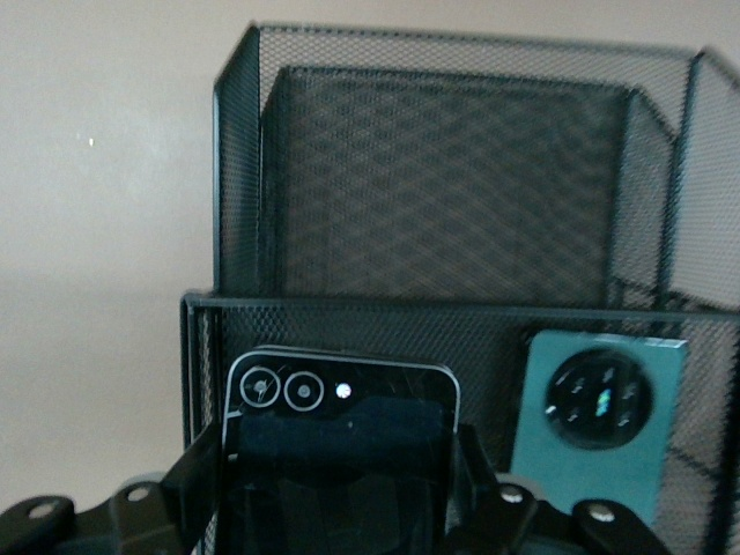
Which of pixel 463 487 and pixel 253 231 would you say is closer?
pixel 463 487

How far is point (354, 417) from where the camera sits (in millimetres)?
141

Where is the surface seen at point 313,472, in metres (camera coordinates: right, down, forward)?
(-0.019, 0.061, 0.140)

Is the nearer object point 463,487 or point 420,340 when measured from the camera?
point 463,487

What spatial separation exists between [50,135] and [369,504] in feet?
1.078

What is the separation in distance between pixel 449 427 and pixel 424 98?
23.9 centimetres

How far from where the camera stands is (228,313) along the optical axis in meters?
0.193

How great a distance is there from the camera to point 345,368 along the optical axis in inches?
5.54

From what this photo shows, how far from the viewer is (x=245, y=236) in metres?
0.230

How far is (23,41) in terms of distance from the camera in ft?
0.990

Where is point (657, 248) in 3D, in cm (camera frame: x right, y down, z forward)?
(17.6, -1.9, 27.4)

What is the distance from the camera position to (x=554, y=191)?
1.046 ft

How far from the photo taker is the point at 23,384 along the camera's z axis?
33.0 cm

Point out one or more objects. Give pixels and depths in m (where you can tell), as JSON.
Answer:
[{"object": "black mesh basket", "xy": [463, 174]}, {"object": "squarish black phone", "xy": [342, 445], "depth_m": 0.141}, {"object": "dark-green phone", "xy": [601, 421], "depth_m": 0.195}]

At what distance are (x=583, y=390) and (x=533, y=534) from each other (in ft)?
0.362

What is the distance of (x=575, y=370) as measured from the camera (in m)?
0.193

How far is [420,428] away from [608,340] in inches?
4.08

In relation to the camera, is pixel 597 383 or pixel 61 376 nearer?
pixel 597 383
